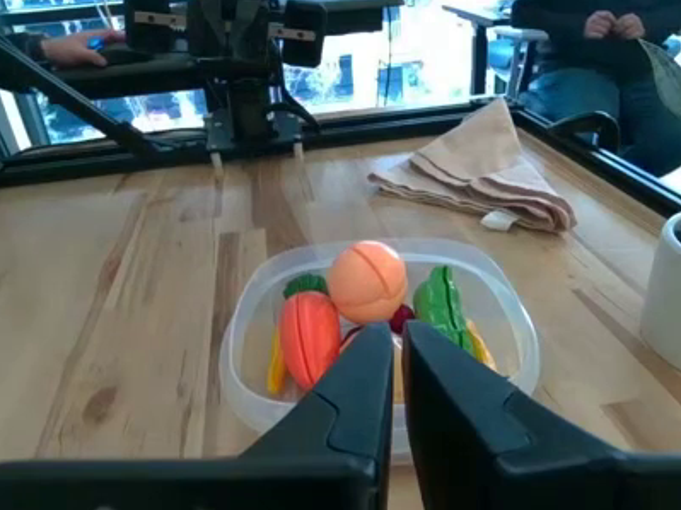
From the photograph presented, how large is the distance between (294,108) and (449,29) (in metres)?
2.812

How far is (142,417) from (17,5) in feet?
11.200

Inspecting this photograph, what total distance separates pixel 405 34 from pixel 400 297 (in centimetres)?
321.9

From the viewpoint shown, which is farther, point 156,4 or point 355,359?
point 156,4

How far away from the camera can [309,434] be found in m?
0.063

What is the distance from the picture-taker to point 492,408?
0.070 meters

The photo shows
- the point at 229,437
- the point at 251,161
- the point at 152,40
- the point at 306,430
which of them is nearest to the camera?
the point at 306,430

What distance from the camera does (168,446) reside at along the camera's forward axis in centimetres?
32.2

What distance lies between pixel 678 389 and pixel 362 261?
20.6cm

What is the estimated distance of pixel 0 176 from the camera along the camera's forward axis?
0.739m

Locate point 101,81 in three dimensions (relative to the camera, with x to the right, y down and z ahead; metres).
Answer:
(-0.482, -0.351, 1.112)

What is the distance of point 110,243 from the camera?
0.570m

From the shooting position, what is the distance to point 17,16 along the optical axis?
2.995 m

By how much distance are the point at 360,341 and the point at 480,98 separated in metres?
0.865

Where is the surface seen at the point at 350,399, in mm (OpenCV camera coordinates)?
(1, 19, 72)

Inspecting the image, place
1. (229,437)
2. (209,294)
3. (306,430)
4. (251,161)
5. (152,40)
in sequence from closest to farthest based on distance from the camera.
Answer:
1. (306,430)
2. (229,437)
3. (209,294)
4. (152,40)
5. (251,161)

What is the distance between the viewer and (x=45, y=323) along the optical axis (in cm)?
44.4

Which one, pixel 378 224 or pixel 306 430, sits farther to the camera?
pixel 378 224

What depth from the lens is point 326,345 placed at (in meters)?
0.344

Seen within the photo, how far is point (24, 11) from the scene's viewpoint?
9.803 ft

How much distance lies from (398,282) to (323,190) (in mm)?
321

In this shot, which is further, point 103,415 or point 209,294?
point 209,294

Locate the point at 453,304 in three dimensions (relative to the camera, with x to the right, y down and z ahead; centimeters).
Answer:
(7.0, 3.1, 34.4)
